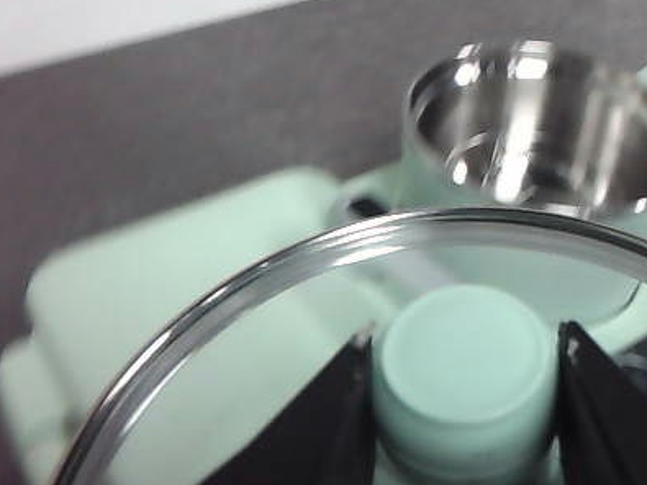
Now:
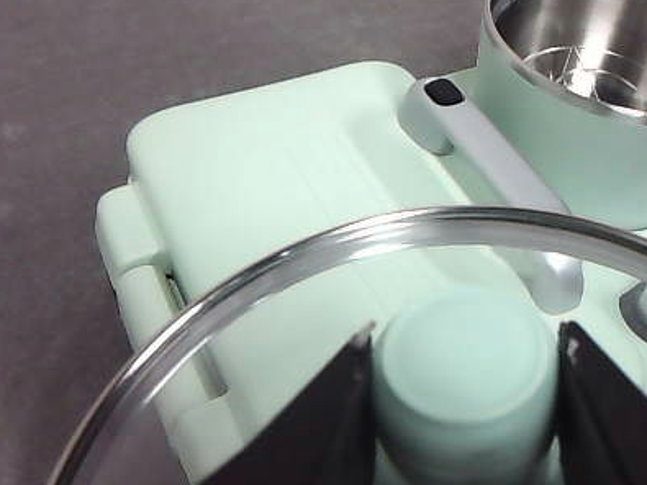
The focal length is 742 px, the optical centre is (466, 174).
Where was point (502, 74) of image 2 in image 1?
[428, 176]
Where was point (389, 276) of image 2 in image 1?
hidden
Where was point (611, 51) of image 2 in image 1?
[541, 131]
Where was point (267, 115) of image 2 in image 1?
[180, 249]
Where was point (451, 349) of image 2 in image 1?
moved
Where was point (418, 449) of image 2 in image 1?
moved
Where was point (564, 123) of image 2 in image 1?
hidden
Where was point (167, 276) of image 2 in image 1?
hidden
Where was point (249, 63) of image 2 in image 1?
[163, 176]
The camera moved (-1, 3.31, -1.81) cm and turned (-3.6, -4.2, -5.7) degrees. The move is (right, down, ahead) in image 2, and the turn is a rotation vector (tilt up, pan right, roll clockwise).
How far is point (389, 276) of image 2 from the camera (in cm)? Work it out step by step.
Same point in image 1: hidden, so can't triangulate
Depth ≈ 33.3 cm
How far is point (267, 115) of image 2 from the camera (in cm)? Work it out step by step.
Same point in image 1: (180, 249)
Lens distortion: small
Without the rotation = (180, 249) rotated by (3.6, 4.2, 5.7) degrees = (238, 176)
Shift in y = 176 - 115 = 61 px
Pixels from centre = 176 - 174 = 2 px
Depth = (focal length * move down - pixels from centre * move ahead) / shift = (742 * 3.31 - 2 * (-1.81)) / 61 = (2456.02 - (-3.62)) / 61 = 2459.64 / 61 = 40.3 cm
